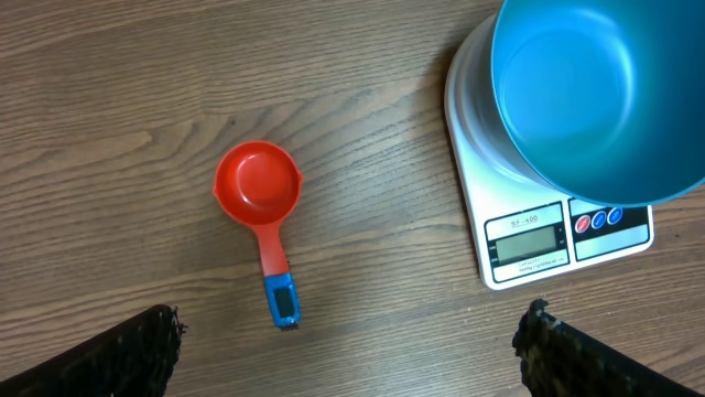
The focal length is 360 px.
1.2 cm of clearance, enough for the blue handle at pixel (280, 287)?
nope

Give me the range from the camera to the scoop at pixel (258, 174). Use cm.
28.9 cm

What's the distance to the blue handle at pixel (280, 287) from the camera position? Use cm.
28.4 cm

